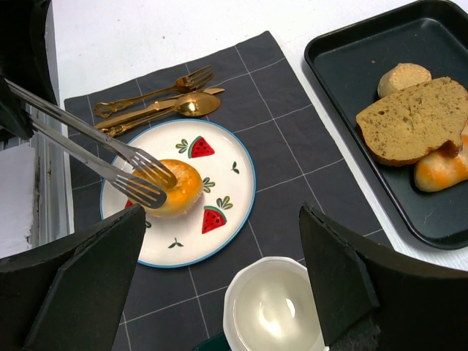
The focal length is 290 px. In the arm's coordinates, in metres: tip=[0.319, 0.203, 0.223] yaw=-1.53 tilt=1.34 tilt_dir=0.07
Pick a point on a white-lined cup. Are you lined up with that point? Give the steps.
White-lined cup: at (270, 311)
Spot straight below the gripper: (249, 271)
Gap right in the picture: about 0.023 m
Gap up in the picture: about -0.044 m
Picture right, in the arm's axes = (cos(yaw), sin(yaw)) = (cos(-1.53), sin(-1.53)) = (0.041, -0.999)
Picture up, in the arm's axes = (-sin(yaw), cos(yaw)) = (0.999, 0.041)
Move = gap right * picture right + gap up * picture up = 0.023 * (0.041, -0.999) + (-0.044) * (0.999, 0.041) = (-0.043, -0.025) m
New position = tip + move = (0.319, 0.203) + (-0.043, -0.025) = (0.276, 0.178) m
Distance to move = sqrt((-0.043)^2 + (-0.025)^2) = 0.050 m
Lined up (within 0.02 m)? 0.050 >= 0.02, so no
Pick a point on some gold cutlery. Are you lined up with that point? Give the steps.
Gold cutlery: at (153, 102)
Spot straight below the gripper: (249, 271)
Gap right in the picture: about -0.147 m
Gap up in the picture: about 0.258 m
Picture right, in the arm's axes = (cos(yaw), sin(yaw)) = (cos(-1.53), sin(-1.53)) = (0.041, -0.999)
Picture up, in the arm's axes = (-sin(yaw), cos(yaw)) = (0.999, 0.041)
Move = gap right * picture right + gap up * picture up = -0.147 * (0.041, -0.999) + 0.258 * (0.999, 0.041) = (0.252, 0.157) m
New position = tip + move = (0.319, 0.203) + (0.252, 0.157) = (0.571, 0.360) m
Distance to move = sqrt(0.252^2 + 0.157^2) = 0.297 m
Lined up (within 0.02 m)? 0.297 >= 0.02, so no
